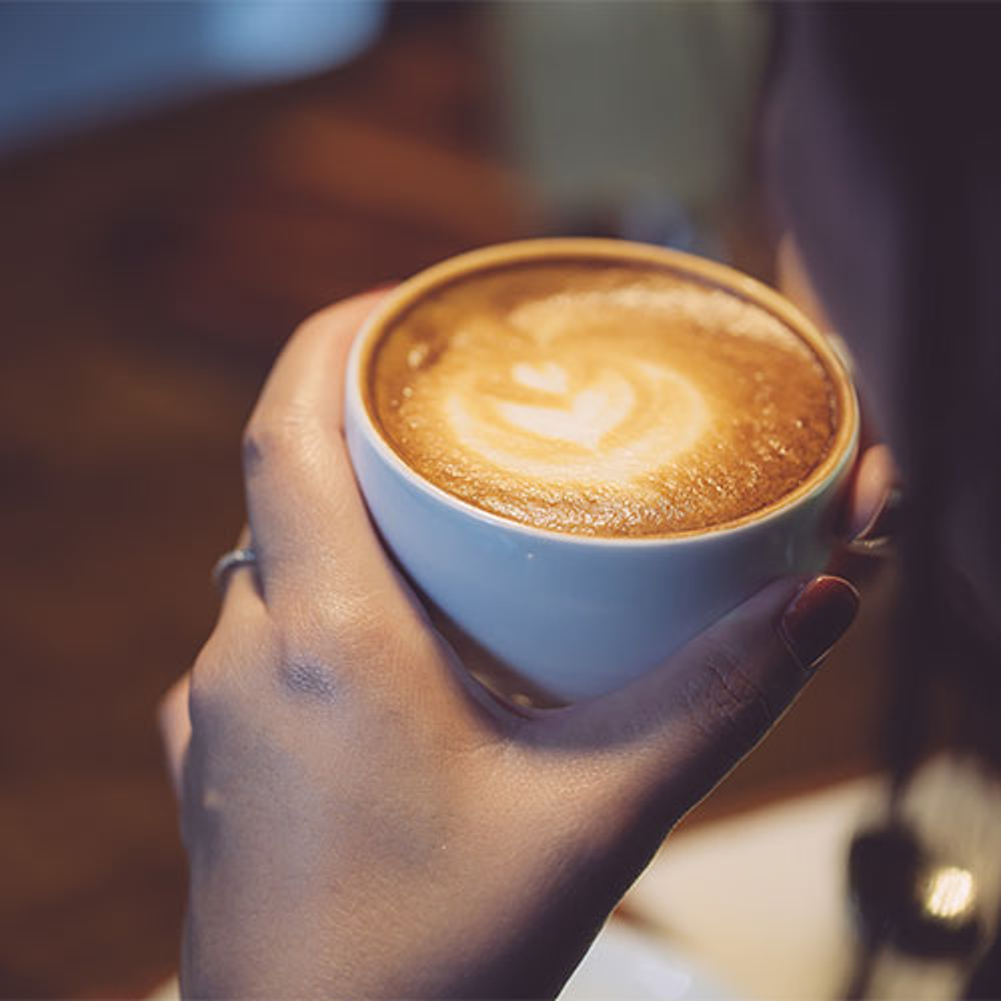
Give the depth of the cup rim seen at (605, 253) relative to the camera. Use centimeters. around 39.3 cm
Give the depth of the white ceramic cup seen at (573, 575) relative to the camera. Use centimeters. around 31.2 cm
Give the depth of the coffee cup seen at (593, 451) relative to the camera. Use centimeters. around 34.8 cm
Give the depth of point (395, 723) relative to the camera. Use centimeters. around 31.5 cm
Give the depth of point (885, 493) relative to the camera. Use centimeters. around 34.0 cm
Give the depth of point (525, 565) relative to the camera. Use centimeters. around 31.4 cm
